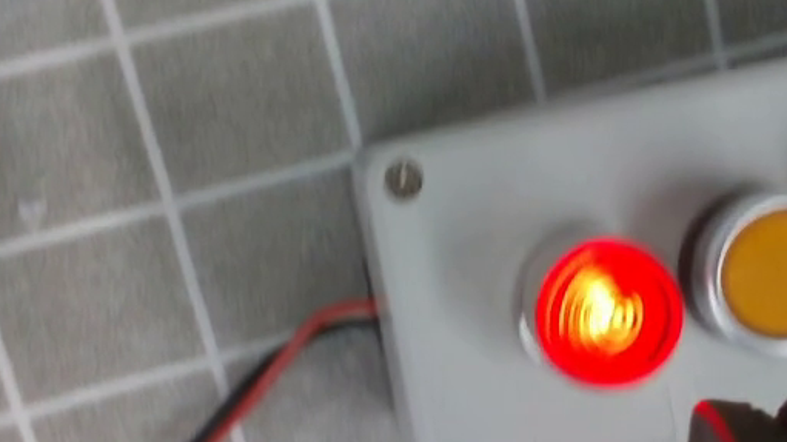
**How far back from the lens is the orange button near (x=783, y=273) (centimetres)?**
16cm

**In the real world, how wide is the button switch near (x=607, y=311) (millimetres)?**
25mm

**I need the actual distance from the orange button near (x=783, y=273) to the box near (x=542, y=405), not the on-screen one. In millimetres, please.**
49mm

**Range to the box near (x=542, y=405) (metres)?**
0.17m

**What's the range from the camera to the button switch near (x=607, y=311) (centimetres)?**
16cm

